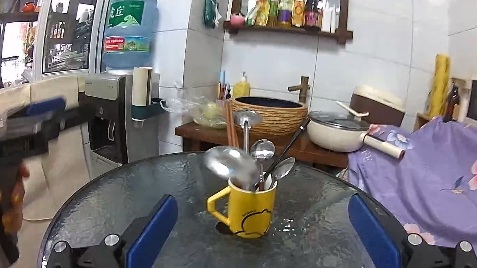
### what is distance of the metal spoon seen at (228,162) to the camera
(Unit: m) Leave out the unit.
0.222

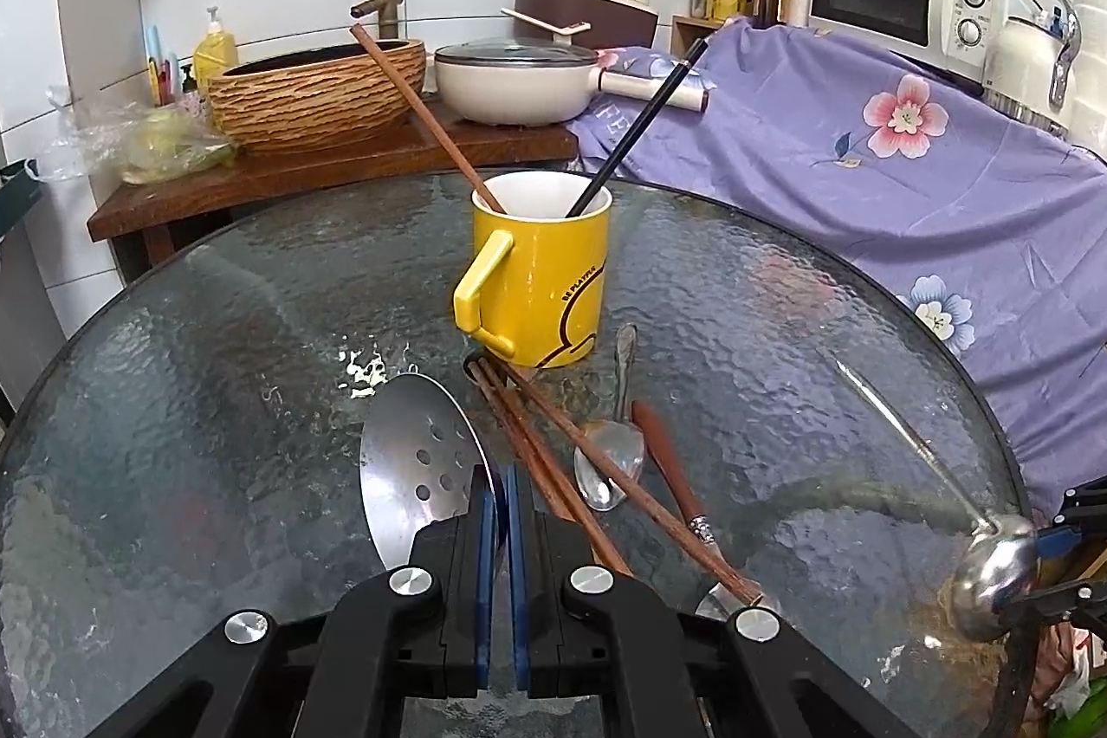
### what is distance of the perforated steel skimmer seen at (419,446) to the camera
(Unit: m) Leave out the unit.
0.135

